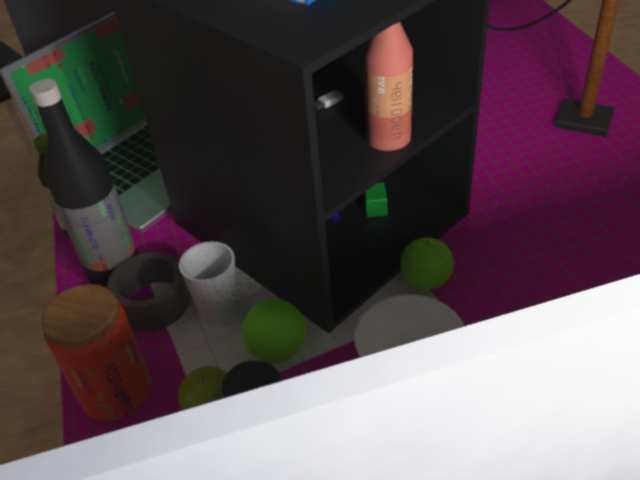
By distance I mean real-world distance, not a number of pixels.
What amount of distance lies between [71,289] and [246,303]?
0.241 metres

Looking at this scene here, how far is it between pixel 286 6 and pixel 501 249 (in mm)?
460

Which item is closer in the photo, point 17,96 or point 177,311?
point 177,311

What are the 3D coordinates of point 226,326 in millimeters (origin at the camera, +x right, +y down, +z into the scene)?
(-120, 111, 908)

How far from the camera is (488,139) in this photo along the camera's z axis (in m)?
1.161

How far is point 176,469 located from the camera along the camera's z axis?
335mm

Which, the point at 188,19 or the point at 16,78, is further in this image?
the point at 16,78

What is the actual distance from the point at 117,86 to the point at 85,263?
14.82 inches

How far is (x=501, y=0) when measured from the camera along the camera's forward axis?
1514mm

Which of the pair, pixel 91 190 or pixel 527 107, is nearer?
pixel 91 190

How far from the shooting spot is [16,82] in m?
1.050

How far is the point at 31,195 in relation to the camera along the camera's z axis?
2.318 m

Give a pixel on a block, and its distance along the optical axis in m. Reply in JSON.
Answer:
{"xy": [376, 200], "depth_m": 1.004}

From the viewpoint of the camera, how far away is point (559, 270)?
3.088ft

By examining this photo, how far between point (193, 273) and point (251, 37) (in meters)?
0.331

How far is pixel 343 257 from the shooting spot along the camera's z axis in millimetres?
969

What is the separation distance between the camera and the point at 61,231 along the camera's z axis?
107.0 cm

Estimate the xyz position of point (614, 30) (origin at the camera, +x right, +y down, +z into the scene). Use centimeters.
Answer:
(117.9, -83.9, 282.4)
